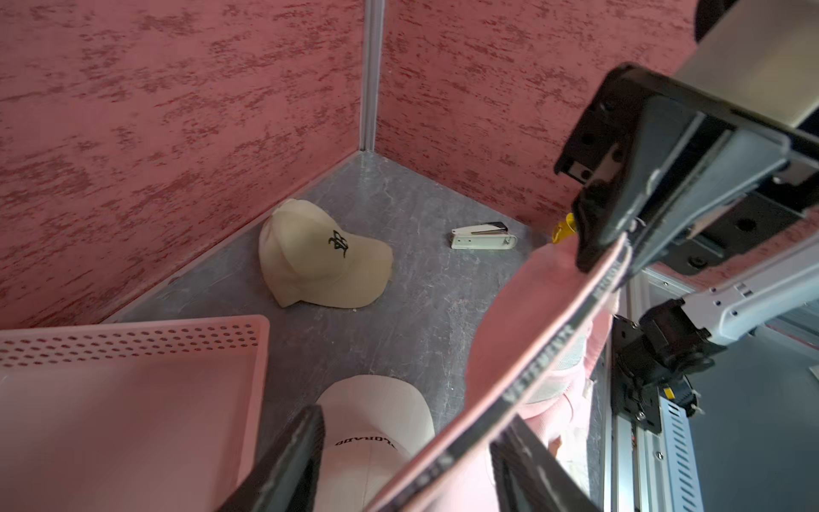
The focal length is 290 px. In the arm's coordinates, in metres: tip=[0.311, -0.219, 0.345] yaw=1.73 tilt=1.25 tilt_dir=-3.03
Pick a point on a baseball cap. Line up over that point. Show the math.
Baseball cap: pixel (325, 265)
Where the gripper would land: below the image
Gap right in the image ≈ -0.100 m
Gap up in the image ≈ 0.299 m
Image right, in the arm's axes = (cos(yaw), sin(yaw)) = (cos(1.73), sin(1.73)) = (-0.159, 0.987)
Image up, in the arm's axes = (-sin(yaw), cos(yaw)) = (-0.987, -0.159)
Move = gap right × image right + gap up × image up = -0.100 × (-0.159, 0.987) + 0.299 × (-0.987, -0.159) = (-0.279, -0.146) m
Target = tip + move = (0.311, -0.219) + (-0.279, -0.146) = (0.032, -0.365) m
Length of the move = √((-0.279)² + (-0.146)²) = 0.315 m
Lined up before moving (within 0.02 m)? 0.315 ≥ 0.02, so no
